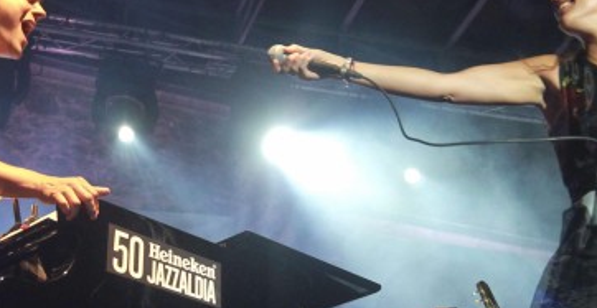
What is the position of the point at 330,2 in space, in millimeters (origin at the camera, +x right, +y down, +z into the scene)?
(311, -1475, 9515)

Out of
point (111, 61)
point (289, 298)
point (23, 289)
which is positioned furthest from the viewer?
point (111, 61)

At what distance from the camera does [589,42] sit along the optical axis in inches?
115

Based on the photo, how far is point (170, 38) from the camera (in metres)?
9.12

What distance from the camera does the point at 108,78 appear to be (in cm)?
917

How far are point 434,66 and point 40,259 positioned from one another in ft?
25.2

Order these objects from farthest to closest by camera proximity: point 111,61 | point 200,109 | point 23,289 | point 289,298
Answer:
point 200,109
point 111,61
point 289,298
point 23,289

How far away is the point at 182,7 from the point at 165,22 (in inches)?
11.4

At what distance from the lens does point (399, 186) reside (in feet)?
36.7

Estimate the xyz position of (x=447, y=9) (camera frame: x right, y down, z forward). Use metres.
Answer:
(1.46, -1.42, 9.58)

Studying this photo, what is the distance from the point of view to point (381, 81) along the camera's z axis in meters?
2.77

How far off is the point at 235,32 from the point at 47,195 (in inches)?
295

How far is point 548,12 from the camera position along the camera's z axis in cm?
948

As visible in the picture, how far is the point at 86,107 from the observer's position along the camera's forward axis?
1058cm

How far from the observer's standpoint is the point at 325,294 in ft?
12.0

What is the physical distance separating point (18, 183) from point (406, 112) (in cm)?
841

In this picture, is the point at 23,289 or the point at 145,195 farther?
the point at 145,195

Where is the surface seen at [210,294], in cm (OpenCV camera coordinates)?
(-29, 46, 317)

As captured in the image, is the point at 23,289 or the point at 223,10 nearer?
the point at 23,289

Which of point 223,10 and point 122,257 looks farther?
point 223,10

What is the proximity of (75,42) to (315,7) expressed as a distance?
2400 mm

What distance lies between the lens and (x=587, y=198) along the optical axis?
2608 mm

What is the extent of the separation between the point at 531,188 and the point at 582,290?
9155 mm
